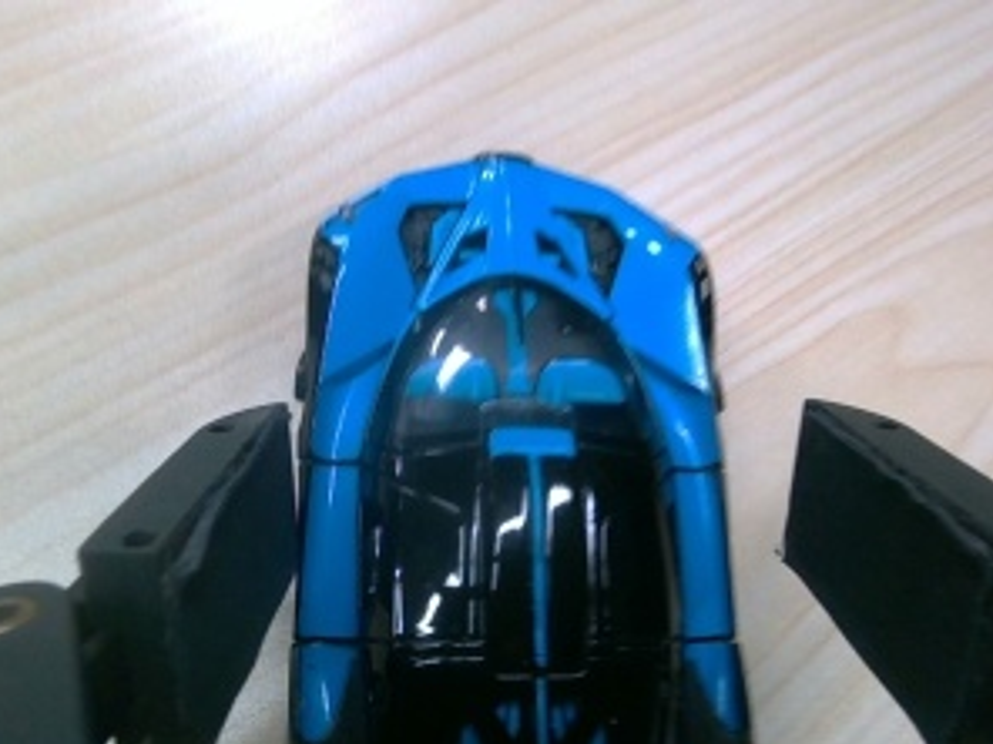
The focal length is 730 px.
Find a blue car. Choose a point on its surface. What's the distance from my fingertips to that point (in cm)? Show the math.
Where the fingertips would meet: pixel (539, 444), depth ~ 11.2 cm
Blue car: pixel (514, 661), depth ~ 8.0 cm
Forward = object depth - fingertip depth = 8.0 - 11.2 = -3.2 cm
Right of the fingertips ~ -0.6 cm
Down from the fingertips ~ 2.2 cm
Total distance = sqrt(forward**2 + right**2 + down**2) = sqrt((-3.2)**2 + (-0.6)**2 + 2.2**2) = 3.9 cm
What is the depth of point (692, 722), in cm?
8.1
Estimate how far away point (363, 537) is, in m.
0.088
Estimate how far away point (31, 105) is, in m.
0.148
